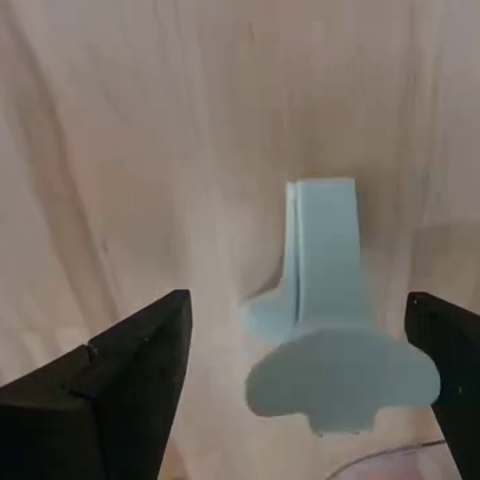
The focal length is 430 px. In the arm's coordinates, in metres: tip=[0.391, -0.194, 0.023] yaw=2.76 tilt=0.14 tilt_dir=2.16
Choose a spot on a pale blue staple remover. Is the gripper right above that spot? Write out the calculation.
Pale blue staple remover: pixel (322, 327)
Spot straight below the gripper: (301, 319)
Offset right in the image: about -0.002 m
Offset up in the image: about 0.014 m
Image right, in the arm's axes = (cos(yaw), sin(yaw)) = (cos(2.76), sin(2.76)) = (-0.928, 0.372)
Image up, in the arm's axes = (-sin(yaw), cos(yaw)) = (-0.372, -0.928)
Move = offset right * image right + offset up * image up = -0.002 * (-0.928, 0.372) + 0.014 * (-0.372, -0.928) = (-0.003, -0.014) m
Target = tip + move = (0.391, -0.194) + (-0.003, -0.014) = (0.388, -0.208) m
Distance to move = sqrt((-0.003)^2 + (-0.014)^2) = 0.014 m
Lined up (within 0.02 m)? 0.014 < 0.02, so yes
